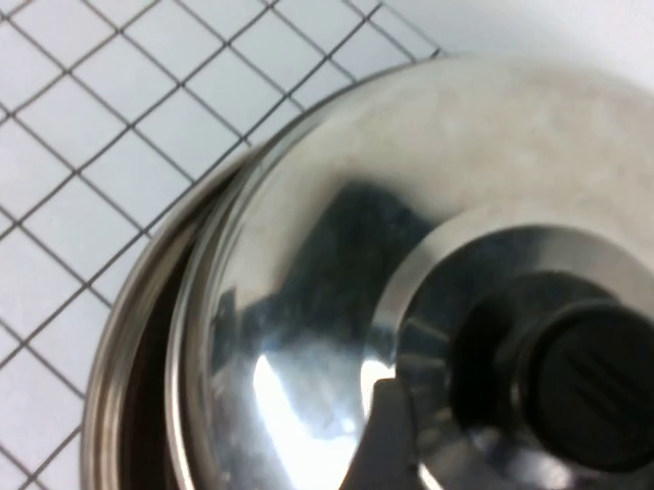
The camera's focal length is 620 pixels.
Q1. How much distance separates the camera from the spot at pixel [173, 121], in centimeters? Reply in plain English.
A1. From where the picture was taken, the spot at pixel [173, 121] is about 35.6 centimeters away.

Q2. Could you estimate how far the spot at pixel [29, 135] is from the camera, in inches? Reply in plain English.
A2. In camera coordinates, the spot at pixel [29, 135] has a depth of 13.3 inches.

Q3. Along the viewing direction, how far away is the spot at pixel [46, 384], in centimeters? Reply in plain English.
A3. The spot at pixel [46, 384] appears at a camera distance of 30.1 centimeters.

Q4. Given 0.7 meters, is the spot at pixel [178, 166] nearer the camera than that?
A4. Yes

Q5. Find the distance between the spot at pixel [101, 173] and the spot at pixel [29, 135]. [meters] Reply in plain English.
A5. Straight-line distance, the spot at pixel [101, 173] to the spot at pixel [29, 135]: 0.044 meters.

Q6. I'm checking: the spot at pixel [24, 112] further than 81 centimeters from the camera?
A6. No

